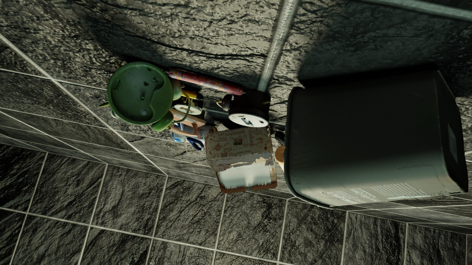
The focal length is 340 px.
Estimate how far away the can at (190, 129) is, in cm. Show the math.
Edges: (171, 128), (216, 131)
Real size ≈ 13.2 cm
Apparent size = √((216 - 171)² + (131 - 128)²) = 45 px
Depth = focal length · real size / apparent size = 340 · 13.2 / 45 = 99.7 cm
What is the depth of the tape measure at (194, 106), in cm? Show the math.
Edges: (172, 104), (202, 108)
Real size ≈ 6.8 cm
Apparent size = √((202 - 172)² + (108 - 104)²) = 30 px
Depth = focal length · real size / apparent size = 340 · 6.8 / 30 = 77.1 cm
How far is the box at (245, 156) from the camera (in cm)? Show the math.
Edges: (206, 160), (274, 160)
Real size ≈ 19.3 cm
Apparent size = 274 - 206 = 68 px
Depth = focal length · real size / apparent size = 340 · 19.3 / 68 = 96.5 cm
